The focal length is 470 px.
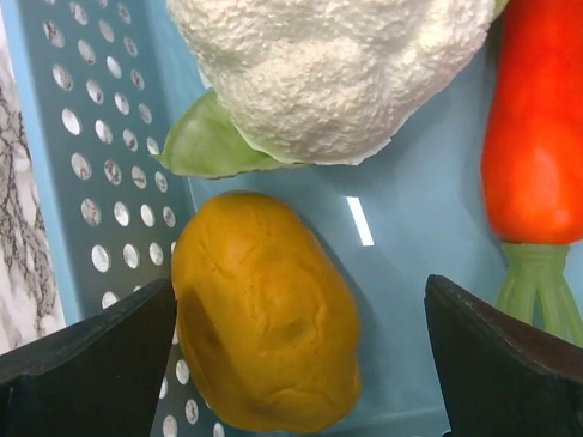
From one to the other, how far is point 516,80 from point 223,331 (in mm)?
134

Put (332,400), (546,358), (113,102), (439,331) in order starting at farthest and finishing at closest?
(113,102) → (332,400) → (439,331) → (546,358)

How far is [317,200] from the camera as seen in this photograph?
202 millimetres

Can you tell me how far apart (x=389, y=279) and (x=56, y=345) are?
0.134 m

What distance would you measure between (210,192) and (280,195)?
3.2 centimetres

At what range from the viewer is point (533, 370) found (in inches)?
2.79

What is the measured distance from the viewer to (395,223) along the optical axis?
0.640 ft

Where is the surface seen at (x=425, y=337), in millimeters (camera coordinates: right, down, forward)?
(55, 49, 190)

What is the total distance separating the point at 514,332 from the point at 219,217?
9.9 centimetres

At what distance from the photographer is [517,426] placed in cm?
7.5

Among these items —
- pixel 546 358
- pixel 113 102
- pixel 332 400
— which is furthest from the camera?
pixel 113 102

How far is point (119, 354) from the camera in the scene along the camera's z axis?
10.4 centimetres

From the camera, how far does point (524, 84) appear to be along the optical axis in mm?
162

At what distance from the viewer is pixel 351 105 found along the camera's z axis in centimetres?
13.2

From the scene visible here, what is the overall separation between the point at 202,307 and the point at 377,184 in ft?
0.294

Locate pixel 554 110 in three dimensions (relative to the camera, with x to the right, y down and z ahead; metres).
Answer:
(0.090, -0.037, 0.154)

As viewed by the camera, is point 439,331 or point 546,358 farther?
point 439,331

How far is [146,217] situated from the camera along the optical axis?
0.565 ft

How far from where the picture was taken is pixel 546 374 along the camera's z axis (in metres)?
0.068

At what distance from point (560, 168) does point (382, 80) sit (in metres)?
0.070

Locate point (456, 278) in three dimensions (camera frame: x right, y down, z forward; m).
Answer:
(0.068, 0.025, 0.189)

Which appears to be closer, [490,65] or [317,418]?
[317,418]
